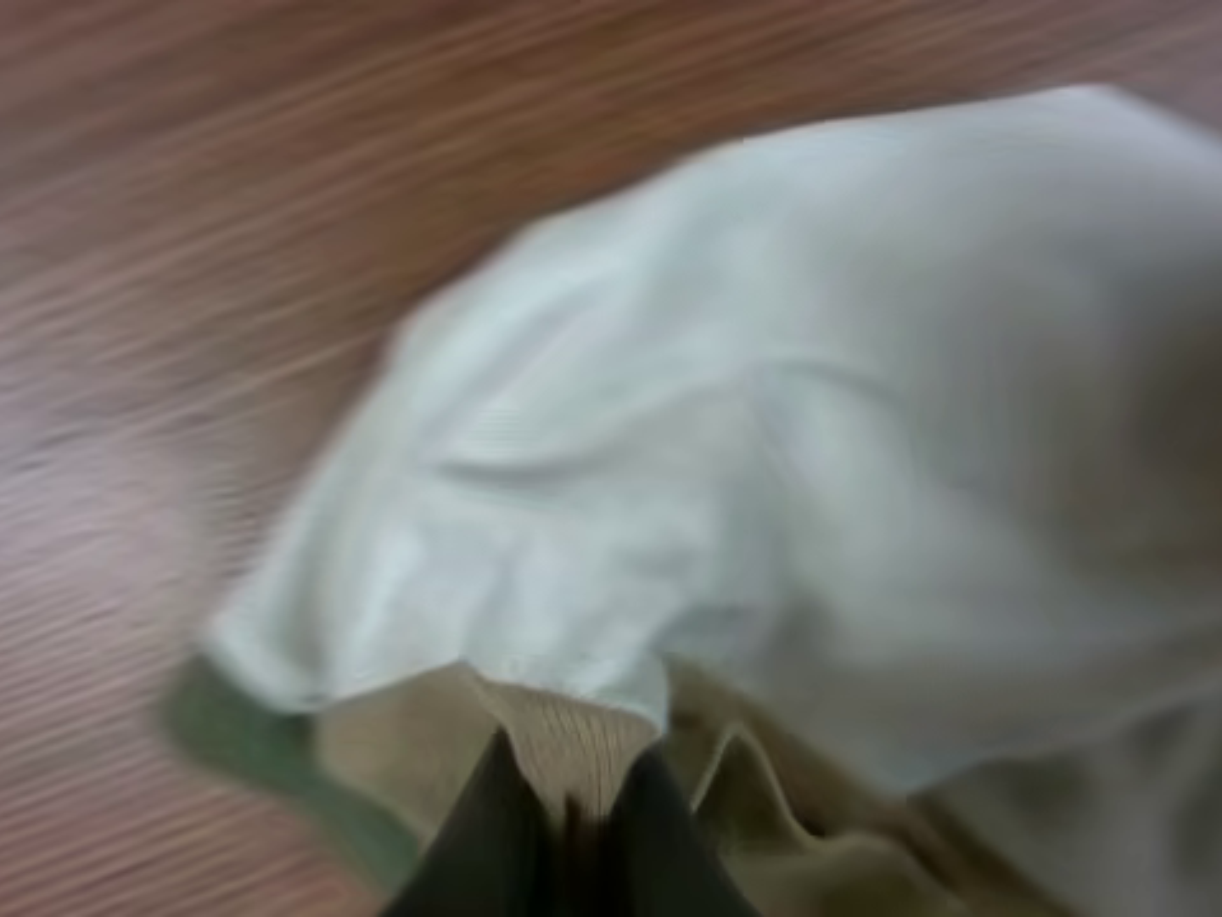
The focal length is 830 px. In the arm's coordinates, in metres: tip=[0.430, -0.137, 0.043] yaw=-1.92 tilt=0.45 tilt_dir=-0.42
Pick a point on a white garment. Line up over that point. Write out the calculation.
White garment: pixel (889, 424)
Where the gripper would land: (565, 653)
Gap right in the picture ~ 0.058 m
Gap up in the picture ~ 0.040 m
Picture right, in the arm's axes = (cos(yaw), sin(yaw)) = (cos(-1.92), sin(-1.92)) = (-0.342, -0.940)
Picture up, in the arm's axes = (-sin(yaw), cos(yaw)) = (0.940, -0.342)
Move = gap right * picture right + gap up * picture up = 0.058 * (-0.342, -0.940) + 0.040 * (0.940, -0.342) = (0.018, -0.068) m
Target = tip + move = (0.430, -0.137) + (0.018, -0.068) = (0.448, -0.205) m
Distance to move = sqrt(0.018**2 + (-0.068)**2) = 0.070 m
Lined up before the move (within 0.02 m)? 0.070 >= 0.02, so no
